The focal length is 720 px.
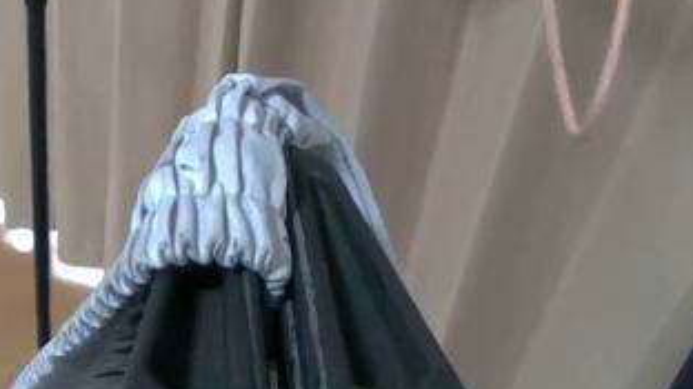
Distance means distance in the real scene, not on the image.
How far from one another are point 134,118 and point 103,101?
0.095 metres

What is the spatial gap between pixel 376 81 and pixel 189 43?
284 millimetres

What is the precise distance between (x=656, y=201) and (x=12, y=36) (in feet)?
3.110

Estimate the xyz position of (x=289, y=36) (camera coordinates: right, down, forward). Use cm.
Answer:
(-7.1, -19.2, 88.8)

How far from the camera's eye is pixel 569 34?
2.575ft

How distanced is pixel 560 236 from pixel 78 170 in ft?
2.534

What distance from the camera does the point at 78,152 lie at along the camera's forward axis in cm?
117.3

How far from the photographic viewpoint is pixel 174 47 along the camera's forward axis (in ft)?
3.197

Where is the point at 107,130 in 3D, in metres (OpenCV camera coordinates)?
(-0.386, -0.104, 1.127)

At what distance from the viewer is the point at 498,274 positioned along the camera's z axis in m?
0.951

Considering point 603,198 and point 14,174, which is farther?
point 14,174

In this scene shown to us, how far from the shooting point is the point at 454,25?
2.666 ft

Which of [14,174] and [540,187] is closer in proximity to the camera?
[540,187]

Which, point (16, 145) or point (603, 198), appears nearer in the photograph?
point (603, 198)

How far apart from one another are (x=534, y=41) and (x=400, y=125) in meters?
0.170

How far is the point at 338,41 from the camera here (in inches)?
34.84

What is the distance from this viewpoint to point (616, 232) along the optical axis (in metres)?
0.859

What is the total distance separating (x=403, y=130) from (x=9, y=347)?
815mm

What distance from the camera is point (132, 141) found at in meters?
1.072

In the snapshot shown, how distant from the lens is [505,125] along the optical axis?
86.4 centimetres

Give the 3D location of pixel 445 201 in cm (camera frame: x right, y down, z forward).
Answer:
(11.8, 0.9, 93.9)
